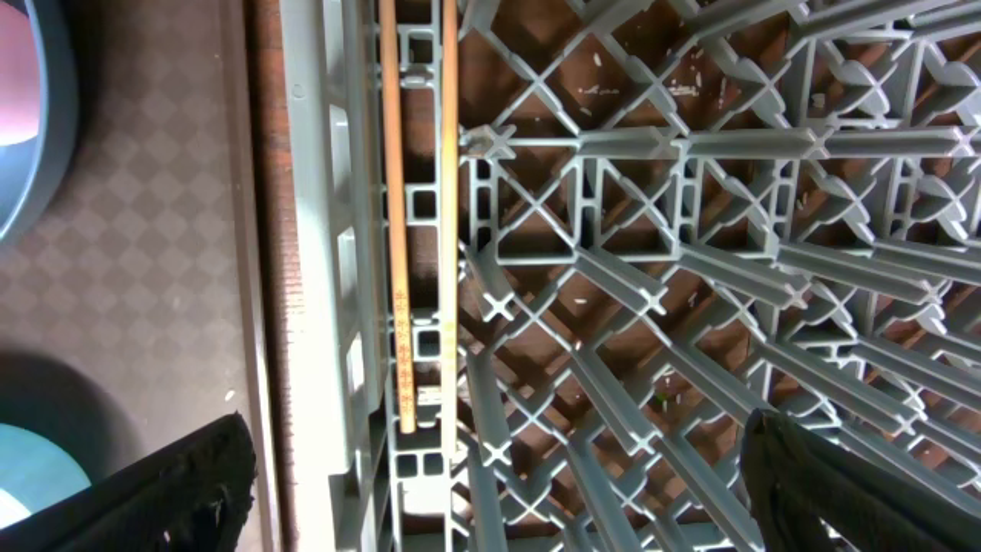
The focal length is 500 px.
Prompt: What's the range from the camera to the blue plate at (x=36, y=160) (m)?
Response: 0.174 metres.

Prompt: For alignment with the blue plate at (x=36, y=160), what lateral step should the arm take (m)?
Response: Left 0.159 metres.

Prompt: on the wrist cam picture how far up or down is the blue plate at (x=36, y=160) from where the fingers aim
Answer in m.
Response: Up 0.035 metres.

